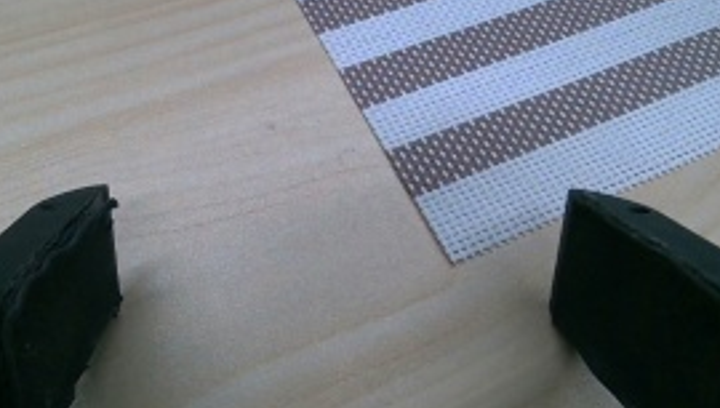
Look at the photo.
Under 80 millimetres from the camera, point [478, 153]? No.
Would point [433, 140] be farther from the viewpoint than point [228, 398]? Yes.
Checking: how far is point [601, 30] from my camera right now in mm? No need to be exact. Leave out the unit. 140
Any idea how far point [433, 140] is from point [209, 361] in mm? No need to be exact. Leave out the unit. 61
In this picture, how far from the camera is point [209, 361] in mm? No need to be exact. Leave out the unit. 94
depth of point [148, 294]
(Unit: mm) No need to be exact. Leave out the unit. 98
i need the depth for point [396, 105]
(Unit: mm) No need to be exact. Leave out the unit. 123
what is distance between point [601, 30] and point [228, 398]
(Unit: mm) No need to be exact. Leave out the unit. 115
